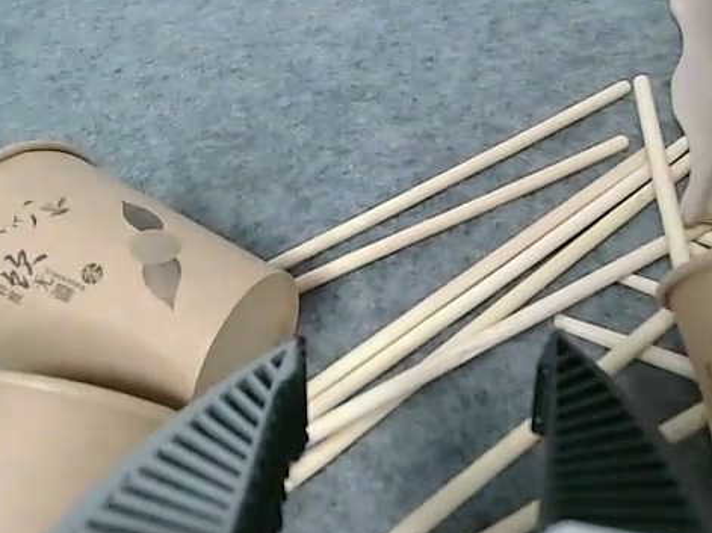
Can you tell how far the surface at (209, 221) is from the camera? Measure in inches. about 10.3 inches
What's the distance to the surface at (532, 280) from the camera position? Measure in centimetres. about 21.4 centimetres
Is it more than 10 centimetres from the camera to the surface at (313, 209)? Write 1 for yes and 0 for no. 1
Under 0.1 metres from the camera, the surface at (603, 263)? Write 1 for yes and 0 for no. 0
